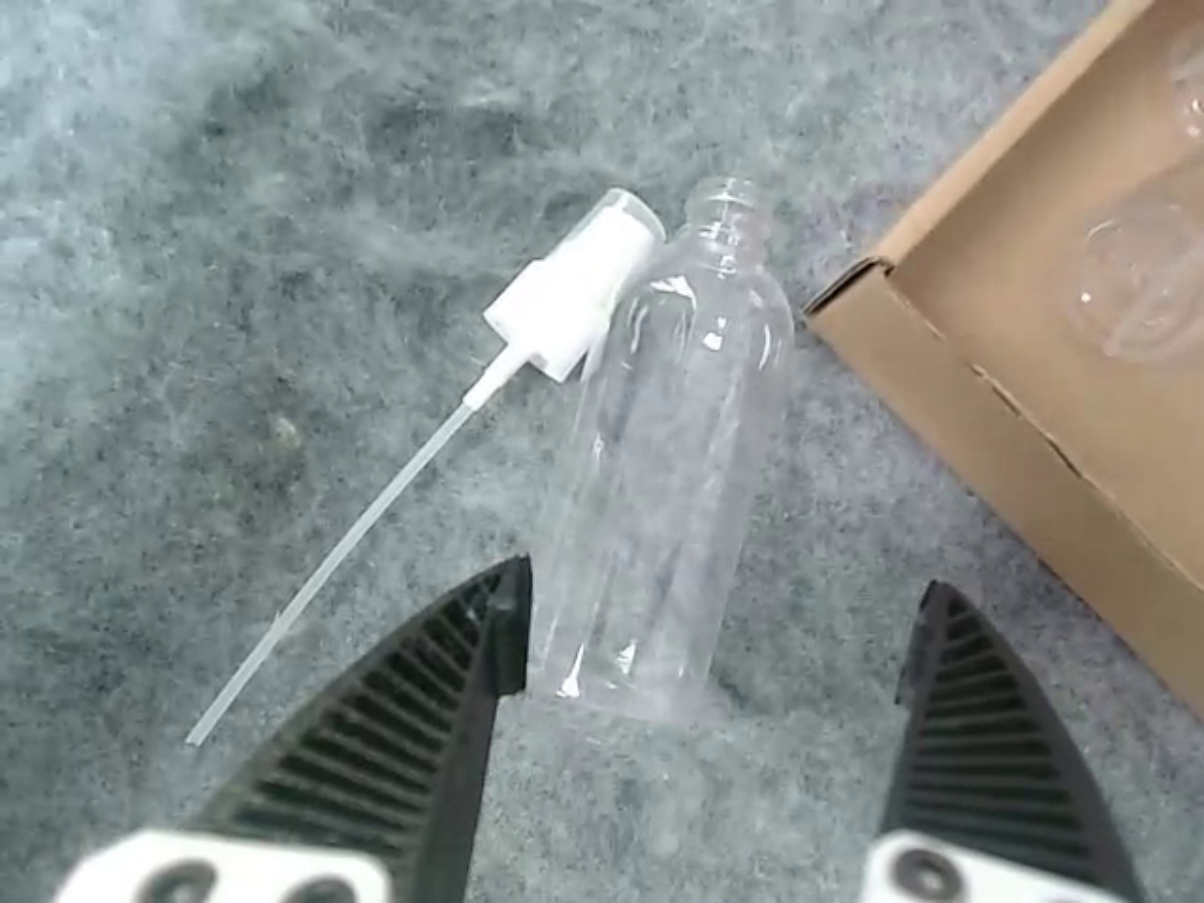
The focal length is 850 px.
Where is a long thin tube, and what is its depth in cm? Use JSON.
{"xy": [298, 602], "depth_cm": 19.7}
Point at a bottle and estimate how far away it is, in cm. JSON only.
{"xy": [649, 499], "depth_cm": 20.0}
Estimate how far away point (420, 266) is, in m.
0.202
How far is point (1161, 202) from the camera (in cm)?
20.5
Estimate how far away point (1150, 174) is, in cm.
20.5
